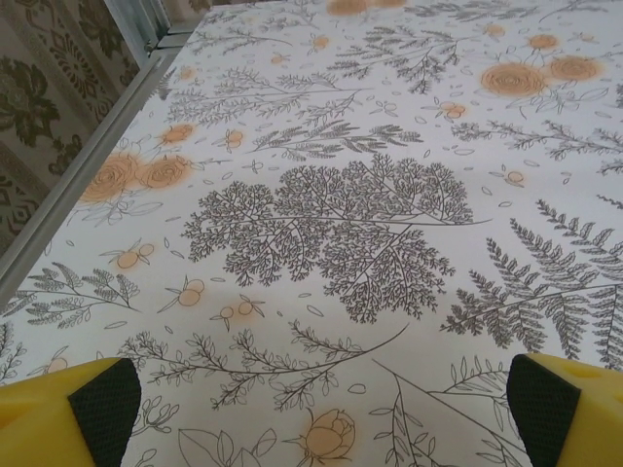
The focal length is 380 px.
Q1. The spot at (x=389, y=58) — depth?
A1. 29.4 cm

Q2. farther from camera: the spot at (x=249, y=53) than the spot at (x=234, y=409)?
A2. Yes

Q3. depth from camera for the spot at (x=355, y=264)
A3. 18.7 cm

